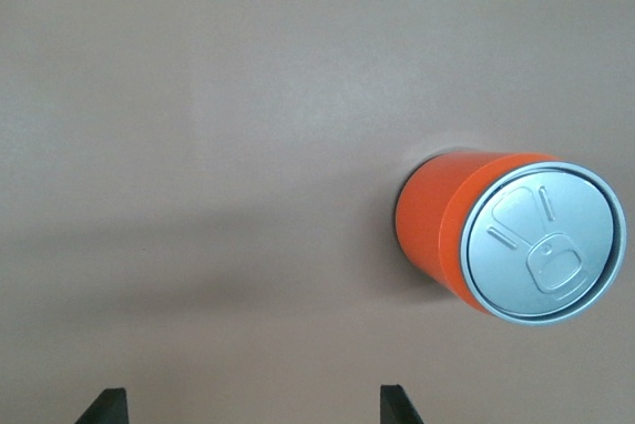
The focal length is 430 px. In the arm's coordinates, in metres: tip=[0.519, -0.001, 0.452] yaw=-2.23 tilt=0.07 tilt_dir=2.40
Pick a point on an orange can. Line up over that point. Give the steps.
Orange can: at (518, 231)
Where the gripper would land: (274, 218)
Error right in the picture ≈ 0.241 m
Error up in the picture ≈ 0.014 m (measured parallel to the ground, though from here the point appears below the landing spot)
Picture right, in the arm's axes = (cos(yaw), sin(yaw)) = (cos(-2.23), sin(-2.23)) = (-0.612, -0.790)
Picture up, in the arm's axes = (-sin(yaw), cos(yaw)) = (0.790, -0.612)
Move = error right × picture right + error up × picture up = 0.241 × (-0.612, -0.790) + 0.014 × (0.790, -0.612) = (-0.136, -0.199) m
Goal = tip + move = (0.519, -0.001) + (-0.136, -0.199) = (0.383, -0.200) m
Distance to move = √((-0.136)² + (-0.199)²) = 0.241 m
Already lined up (within 0.02 m)? 0.241 ≥ 0.02, so no
